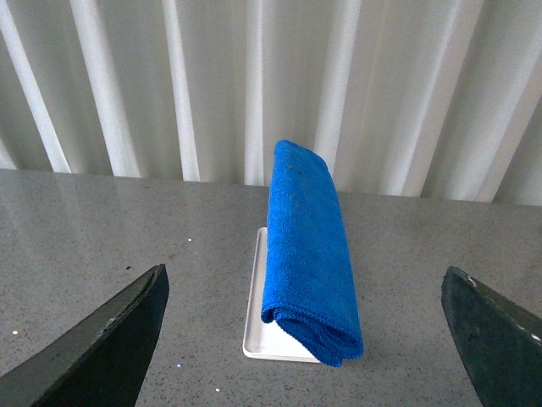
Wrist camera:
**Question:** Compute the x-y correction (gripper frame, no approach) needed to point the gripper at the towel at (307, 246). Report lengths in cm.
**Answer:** 2.9 centimetres to the right / 13.3 centimetres down

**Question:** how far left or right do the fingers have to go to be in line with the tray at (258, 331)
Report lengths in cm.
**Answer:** 2.3 centimetres to the left

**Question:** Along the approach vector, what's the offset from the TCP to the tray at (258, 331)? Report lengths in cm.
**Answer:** 20.5 centimetres

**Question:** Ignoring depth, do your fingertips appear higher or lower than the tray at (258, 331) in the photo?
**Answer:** higher

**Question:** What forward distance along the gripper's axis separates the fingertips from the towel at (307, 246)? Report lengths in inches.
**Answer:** 7.8 inches

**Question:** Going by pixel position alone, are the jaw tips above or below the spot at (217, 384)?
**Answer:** above

